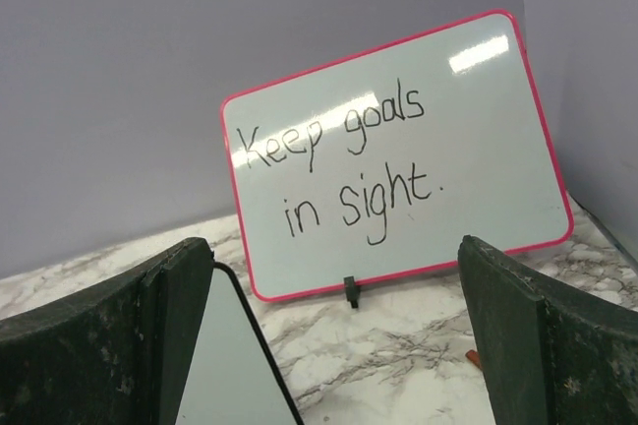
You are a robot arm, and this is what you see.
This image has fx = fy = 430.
Q1. How far to the left or right of where the gripper is pointing is the whiteboard near column 390, row 153?
A1. Right by 2.4 in

Q2. How much does the wrist need to advance for the fingertips to be even with the whiteboard near column 390, row 153?
A2. Roughly 12.3 in

